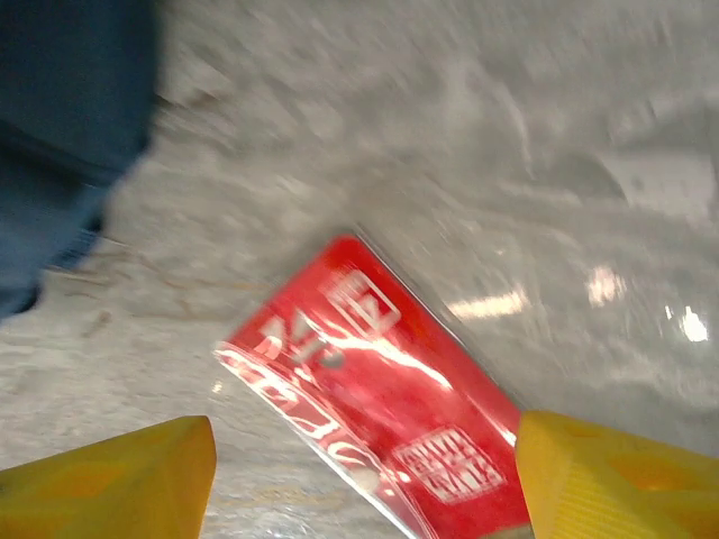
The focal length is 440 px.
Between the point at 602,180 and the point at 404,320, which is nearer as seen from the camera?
the point at 602,180

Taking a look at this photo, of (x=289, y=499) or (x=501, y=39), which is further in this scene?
(x=289, y=499)

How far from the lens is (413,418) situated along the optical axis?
0.577 ft

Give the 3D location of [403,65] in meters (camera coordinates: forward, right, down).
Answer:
(0.138, 0.014, -0.065)

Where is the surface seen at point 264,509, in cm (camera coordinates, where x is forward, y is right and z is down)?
(23.1, -5.1, 12.7)

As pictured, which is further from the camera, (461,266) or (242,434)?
(242,434)

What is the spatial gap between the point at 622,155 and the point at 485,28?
0.057 meters

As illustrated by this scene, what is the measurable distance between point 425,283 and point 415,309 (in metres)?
0.010

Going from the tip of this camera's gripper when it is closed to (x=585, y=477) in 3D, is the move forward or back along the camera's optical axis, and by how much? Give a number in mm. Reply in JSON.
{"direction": "back", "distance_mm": 27}

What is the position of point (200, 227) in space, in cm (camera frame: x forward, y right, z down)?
(17.6, -6.4, -1.7)

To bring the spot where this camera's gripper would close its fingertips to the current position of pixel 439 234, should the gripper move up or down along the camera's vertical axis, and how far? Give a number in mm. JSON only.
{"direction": "up", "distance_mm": 48}

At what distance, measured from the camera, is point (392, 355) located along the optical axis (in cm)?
16.7

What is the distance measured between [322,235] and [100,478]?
109 mm

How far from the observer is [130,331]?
0.672 ft

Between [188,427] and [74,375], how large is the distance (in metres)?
0.184

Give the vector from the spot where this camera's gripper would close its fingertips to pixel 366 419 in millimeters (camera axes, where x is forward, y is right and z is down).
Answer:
(88, 1, 27)

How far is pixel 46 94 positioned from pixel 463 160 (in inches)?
5.09

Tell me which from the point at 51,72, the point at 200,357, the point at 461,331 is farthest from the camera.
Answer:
the point at 200,357

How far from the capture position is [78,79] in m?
0.133

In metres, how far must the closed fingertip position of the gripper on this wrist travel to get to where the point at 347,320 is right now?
0.074

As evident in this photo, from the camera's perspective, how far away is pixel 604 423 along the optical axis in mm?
169

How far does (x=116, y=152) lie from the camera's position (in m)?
0.151

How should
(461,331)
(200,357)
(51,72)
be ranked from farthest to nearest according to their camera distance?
(200,357) → (461,331) → (51,72)

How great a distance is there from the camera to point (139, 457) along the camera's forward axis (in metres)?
0.072

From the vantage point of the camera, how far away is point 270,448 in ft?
0.699

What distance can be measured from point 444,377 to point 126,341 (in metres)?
0.149

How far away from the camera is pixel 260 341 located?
179 mm
